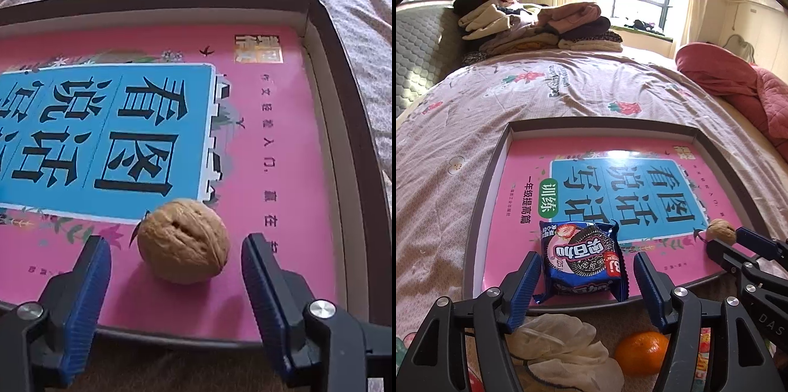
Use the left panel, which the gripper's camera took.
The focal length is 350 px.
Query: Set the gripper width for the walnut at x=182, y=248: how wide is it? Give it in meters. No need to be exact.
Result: Somewhere near 0.03 m.
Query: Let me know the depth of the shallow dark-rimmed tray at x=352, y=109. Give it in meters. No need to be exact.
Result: Around 0.16 m.
